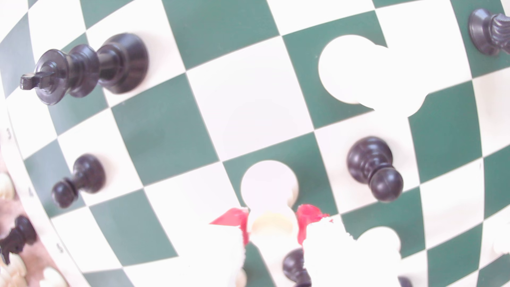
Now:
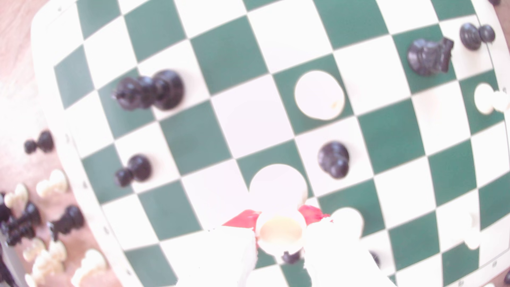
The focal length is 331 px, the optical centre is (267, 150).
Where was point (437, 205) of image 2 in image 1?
[485, 217]
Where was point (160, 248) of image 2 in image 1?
[123, 273]
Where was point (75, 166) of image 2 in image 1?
[18, 168]
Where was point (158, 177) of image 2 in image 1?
[114, 185]
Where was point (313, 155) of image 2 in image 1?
[340, 157]
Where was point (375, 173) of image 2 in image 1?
[422, 180]
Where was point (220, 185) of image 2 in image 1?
[203, 200]
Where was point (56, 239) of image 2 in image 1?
[9, 262]
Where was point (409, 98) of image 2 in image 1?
[470, 82]
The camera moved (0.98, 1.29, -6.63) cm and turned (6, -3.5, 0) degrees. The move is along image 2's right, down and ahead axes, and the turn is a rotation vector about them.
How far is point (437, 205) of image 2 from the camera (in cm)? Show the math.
Same point in image 1: (485, 217)
Lens distortion: too large to triangulate
Depth ~ 18.7 cm
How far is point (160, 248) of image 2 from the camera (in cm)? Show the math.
Same point in image 1: (123, 273)
Lens distortion: too large to triangulate
Depth ~ 21.1 cm
